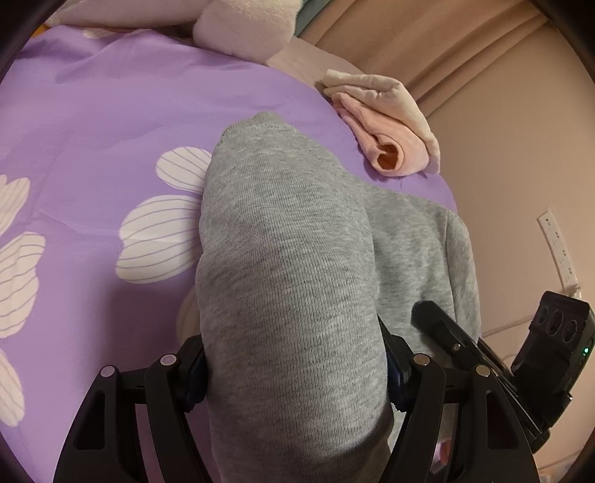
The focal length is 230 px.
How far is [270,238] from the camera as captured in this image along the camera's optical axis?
7.8 centimetres

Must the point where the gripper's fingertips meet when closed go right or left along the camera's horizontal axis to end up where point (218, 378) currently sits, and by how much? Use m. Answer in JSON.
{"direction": "left", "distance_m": 0.029}

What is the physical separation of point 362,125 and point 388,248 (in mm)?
302

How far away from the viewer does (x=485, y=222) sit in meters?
0.80

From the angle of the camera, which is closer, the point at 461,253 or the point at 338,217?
the point at 338,217

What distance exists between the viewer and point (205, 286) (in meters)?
0.09

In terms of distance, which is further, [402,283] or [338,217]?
[402,283]

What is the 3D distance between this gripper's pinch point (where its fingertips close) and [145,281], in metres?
0.11

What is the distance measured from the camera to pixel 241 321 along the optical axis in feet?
0.24

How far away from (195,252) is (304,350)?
0.452 ft

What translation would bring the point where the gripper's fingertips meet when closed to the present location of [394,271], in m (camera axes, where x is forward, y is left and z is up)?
(0.010, -0.064, 0.024)

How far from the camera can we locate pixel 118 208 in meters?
0.14

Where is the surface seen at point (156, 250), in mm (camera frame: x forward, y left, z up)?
(149, 105, 3)

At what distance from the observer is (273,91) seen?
264mm

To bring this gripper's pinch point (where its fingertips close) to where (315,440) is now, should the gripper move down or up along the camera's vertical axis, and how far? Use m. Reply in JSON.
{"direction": "down", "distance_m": 0.022}

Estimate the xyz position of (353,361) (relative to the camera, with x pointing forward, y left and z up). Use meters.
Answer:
(0.064, -0.017, -0.033)

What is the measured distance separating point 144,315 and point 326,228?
0.432 feet

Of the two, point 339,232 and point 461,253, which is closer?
point 339,232

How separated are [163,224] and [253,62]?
0.882 feet

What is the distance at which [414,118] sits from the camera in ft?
1.05

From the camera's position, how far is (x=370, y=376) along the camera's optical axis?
2.55 inches

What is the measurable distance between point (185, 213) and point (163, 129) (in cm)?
11.1

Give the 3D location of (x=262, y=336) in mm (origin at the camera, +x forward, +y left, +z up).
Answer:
(68, 11, -26)

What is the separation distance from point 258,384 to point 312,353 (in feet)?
0.07

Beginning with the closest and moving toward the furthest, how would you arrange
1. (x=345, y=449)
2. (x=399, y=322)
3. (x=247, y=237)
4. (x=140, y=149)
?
(x=345, y=449) < (x=247, y=237) < (x=399, y=322) < (x=140, y=149)

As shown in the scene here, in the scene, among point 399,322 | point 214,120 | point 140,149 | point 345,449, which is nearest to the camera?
point 345,449

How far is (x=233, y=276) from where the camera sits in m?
0.08
